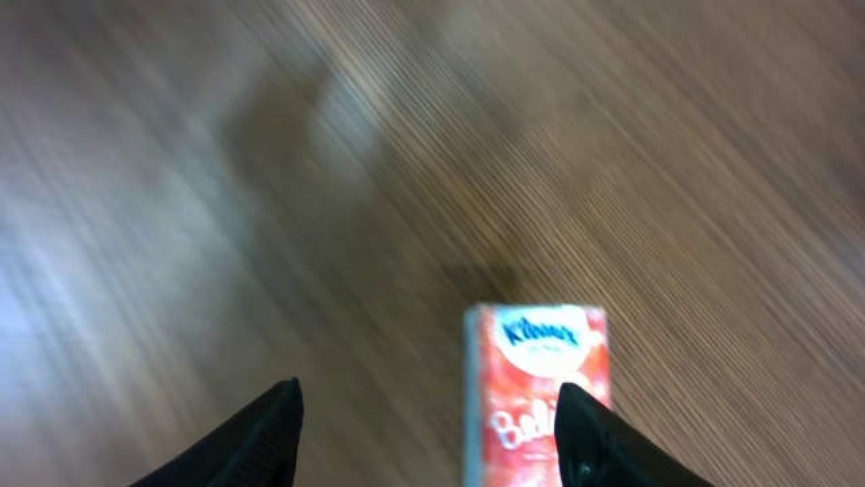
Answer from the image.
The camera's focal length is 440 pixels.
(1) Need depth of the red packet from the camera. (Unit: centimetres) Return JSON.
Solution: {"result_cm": 15.7}
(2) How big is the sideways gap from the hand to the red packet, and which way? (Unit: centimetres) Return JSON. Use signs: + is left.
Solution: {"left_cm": -3.8}
